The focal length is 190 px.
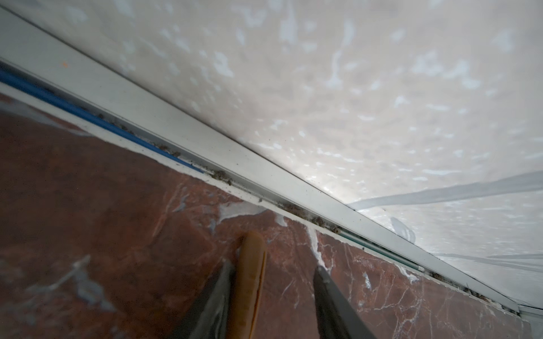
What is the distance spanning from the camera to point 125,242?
0.08 meters

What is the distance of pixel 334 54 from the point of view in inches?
2.82

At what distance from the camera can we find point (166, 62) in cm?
9.3

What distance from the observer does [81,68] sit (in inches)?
3.75

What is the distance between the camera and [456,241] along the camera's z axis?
0.734 feet

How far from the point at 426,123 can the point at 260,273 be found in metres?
0.11

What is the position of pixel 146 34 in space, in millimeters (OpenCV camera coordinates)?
(-54, -54, 83)

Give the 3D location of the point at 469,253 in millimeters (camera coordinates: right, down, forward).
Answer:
(264, 106, 253)

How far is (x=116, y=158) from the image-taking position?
3.30 inches

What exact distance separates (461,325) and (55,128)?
43.2 centimetres

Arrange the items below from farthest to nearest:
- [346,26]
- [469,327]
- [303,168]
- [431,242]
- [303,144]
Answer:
[469,327], [431,242], [303,168], [303,144], [346,26]

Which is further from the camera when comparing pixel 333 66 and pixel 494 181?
pixel 494 181

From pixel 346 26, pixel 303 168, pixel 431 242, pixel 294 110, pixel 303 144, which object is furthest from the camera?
pixel 431 242

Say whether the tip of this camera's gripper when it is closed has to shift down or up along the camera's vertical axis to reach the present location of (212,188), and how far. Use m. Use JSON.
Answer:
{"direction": "up", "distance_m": 0.041}

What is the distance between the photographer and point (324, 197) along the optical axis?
17.7cm

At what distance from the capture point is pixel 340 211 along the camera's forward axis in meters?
0.19

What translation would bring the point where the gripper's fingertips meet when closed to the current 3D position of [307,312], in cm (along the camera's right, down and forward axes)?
(2.5, 3.6, 2.9)

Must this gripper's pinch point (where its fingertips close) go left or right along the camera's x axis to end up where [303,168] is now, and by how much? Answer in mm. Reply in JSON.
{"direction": "right", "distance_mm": 27}

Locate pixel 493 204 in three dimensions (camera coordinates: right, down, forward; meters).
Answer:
(0.161, 0.024, 0.137)

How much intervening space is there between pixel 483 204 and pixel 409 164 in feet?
0.26

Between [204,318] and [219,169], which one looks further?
[219,169]

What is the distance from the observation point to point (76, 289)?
2.74 inches

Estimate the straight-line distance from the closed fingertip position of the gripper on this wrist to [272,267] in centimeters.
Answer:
2.1

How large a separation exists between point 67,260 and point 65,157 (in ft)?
0.12

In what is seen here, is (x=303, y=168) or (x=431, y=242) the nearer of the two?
(x=303, y=168)

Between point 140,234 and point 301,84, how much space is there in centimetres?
9.4
